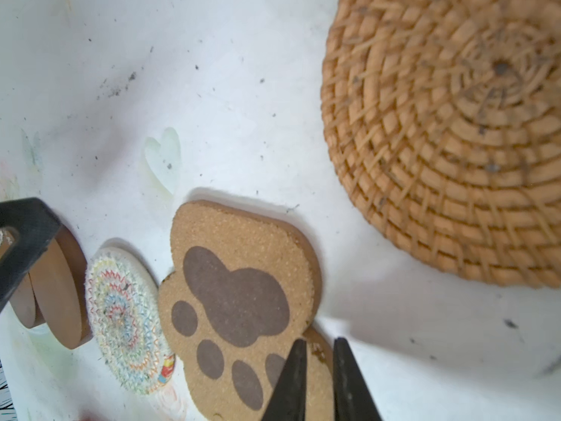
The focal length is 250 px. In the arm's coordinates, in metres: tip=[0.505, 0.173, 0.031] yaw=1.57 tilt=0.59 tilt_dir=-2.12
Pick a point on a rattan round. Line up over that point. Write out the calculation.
Rattan round: pixel (506, 86)
Going straight down, the gripper lands at: (331, 332)
Error right in the picture: about 0.050 m
Error up in the picture: about 0.083 m
Picture right, in the arm's axes = (cos(yaw), sin(yaw)) = (cos(1.57), sin(1.57)) = (0.001, 1.000)
Picture up, in the arm's axes = (-sin(yaw), cos(yaw)) = (-1.000, 0.001)
Move = error right * picture right + error up * picture up = 0.050 * (0.001, 1.000) + 0.083 * (-1.000, 0.001) = (-0.083, 0.050) m
New position = tip + move = (0.505, 0.173) + (-0.083, 0.050) = (0.422, 0.223) m
Distance to move = sqrt((-0.083)^2 + 0.050^2) = 0.097 m
Lined up before moving (within 0.02 m)? 0.097 >= 0.02, so no
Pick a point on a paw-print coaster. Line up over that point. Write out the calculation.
Paw-print coaster: pixel (239, 297)
Going straight down, the gripper lands at: (331, 332)
Error right in the picture: about -0.045 m
Error up in the picture: about 0.006 m
Picture right, in the arm's axes = (cos(yaw), sin(yaw)) = (cos(1.57), sin(1.57)) = (0.001, 1.000)
Picture up, in the arm's axes = (-sin(yaw), cos(yaw)) = (-1.000, 0.001)
Move = error right * picture right + error up * picture up = -0.045 * (0.001, 1.000) + 0.006 * (-1.000, 0.001) = (-0.006, -0.045) m
New position = tip + move = (0.505, 0.173) + (-0.006, -0.045) = (0.499, 0.128) m
Distance to move = sqrt((-0.006)^2 + (-0.045)^2) = 0.045 m
Lined up before moving (within 0.02 m)? 0.045 >= 0.02, so no
